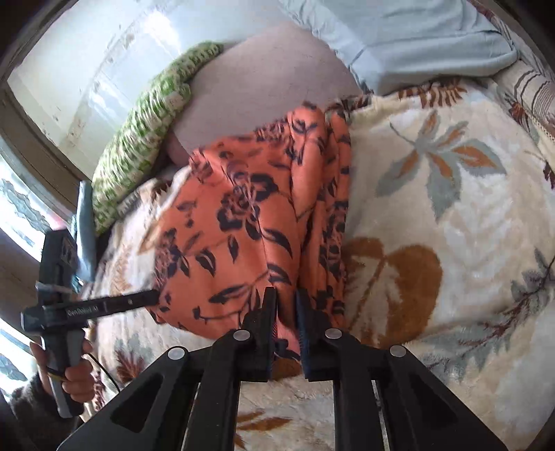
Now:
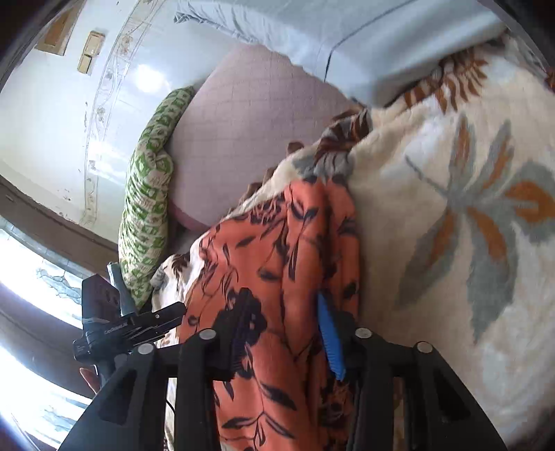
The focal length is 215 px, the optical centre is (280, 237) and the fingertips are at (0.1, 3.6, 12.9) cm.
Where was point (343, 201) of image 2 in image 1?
[342, 127]
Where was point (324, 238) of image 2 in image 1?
[325, 144]
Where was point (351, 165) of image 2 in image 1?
[351, 119]
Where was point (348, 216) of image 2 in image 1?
[345, 135]
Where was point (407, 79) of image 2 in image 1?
[405, 81]
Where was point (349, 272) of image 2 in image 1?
[344, 162]
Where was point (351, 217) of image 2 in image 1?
[347, 137]
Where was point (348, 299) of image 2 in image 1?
[344, 174]
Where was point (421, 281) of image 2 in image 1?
[393, 183]
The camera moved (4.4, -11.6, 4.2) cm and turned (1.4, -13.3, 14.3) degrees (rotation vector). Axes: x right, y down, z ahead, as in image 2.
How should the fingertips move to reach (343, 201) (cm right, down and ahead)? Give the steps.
In image 1: (342, 127)
Lens distortion: too large to triangulate
Depth ≈ 16.5 cm
Right of the camera ≈ 5.0 cm
Down from the camera ≈ -2.9 cm
Offset = (right, down, depth) − fingertips = (5.0, -2.9, 16.5) − (0.1, 3.6, 12.9) = (4.9, -6.5, 3.6) cm
Would the fingertips close on that exact spot? no
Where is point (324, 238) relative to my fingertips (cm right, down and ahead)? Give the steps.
In image 1: (325, 144)
Lens distortion: too large to triangulate
Depth ≈ 14.5 cm
Right of the camera = (x − centre x) × depth / focal length = (324 − 280) × 14.5 / 215 = 3.0 cm
Down from the camera = (y − centre y) × depth / focal length = (238 − 237) × 14.5 / 215 = 0.1 cm
Offset = (right, down, depth) − fingertips = (3.0, 0.1, 14.5) − (0.1, 3.6, 12.9) = (2.9, -3.5, 1.6) cm
Would the fingertips close on that exact spot? no
